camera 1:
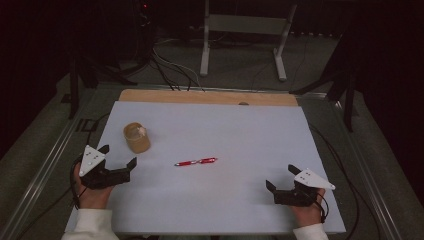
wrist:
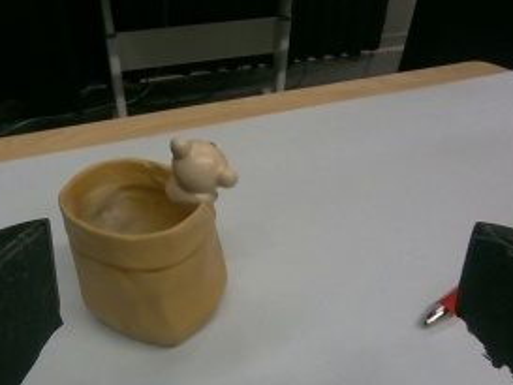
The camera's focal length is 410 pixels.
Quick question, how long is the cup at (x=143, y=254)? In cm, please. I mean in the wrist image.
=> 10.8 cm
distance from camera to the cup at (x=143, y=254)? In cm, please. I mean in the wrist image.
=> 18.5 cm
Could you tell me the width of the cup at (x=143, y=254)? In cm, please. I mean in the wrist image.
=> 7.2 cm
